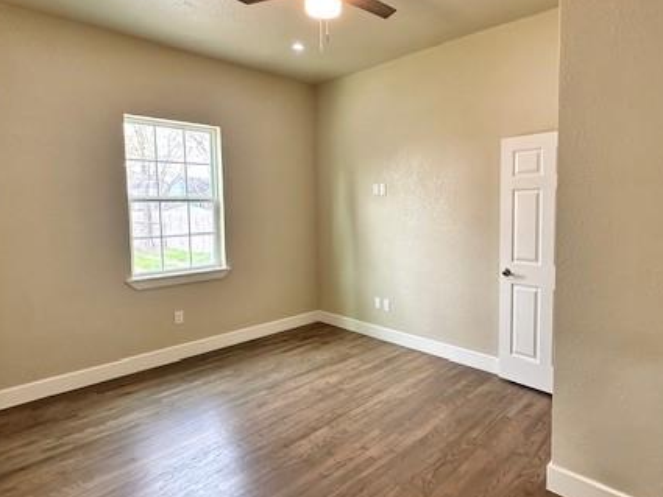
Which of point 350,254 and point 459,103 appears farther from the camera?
point 350,254

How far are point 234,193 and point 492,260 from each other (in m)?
2.67

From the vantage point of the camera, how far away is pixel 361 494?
6.98 feet

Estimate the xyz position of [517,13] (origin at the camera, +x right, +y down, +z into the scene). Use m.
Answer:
(1.40, -1.77, 2.89)

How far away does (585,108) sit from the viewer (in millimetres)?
1724

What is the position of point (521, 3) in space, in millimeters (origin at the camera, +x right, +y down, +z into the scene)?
(1364, -1750, 2743)

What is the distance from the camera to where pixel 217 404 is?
3208 mm

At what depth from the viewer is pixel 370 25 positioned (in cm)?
321

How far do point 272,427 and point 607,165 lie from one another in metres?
2.48

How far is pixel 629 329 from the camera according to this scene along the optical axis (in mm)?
1681

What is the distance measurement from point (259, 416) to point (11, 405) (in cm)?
184

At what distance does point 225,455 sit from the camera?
2561 mm

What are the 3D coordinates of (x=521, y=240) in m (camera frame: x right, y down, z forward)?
(1.51, -0.07, 3.10)

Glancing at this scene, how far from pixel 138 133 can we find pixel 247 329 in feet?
7.17

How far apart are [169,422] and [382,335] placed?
2.21 metres

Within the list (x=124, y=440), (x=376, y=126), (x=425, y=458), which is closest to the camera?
(x=425, y=458)

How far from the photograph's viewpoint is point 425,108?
12.4 ft

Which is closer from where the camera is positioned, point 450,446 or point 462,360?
point 450,446

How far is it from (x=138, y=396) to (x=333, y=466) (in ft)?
5.96

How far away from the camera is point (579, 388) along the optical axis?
73.3 inches

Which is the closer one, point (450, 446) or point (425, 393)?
point (450, 446)

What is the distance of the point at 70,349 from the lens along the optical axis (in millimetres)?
3618

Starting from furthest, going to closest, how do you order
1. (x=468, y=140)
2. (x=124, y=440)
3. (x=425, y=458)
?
(x=468, y=140) → (x=124, y=440) → (x=425, y=458)
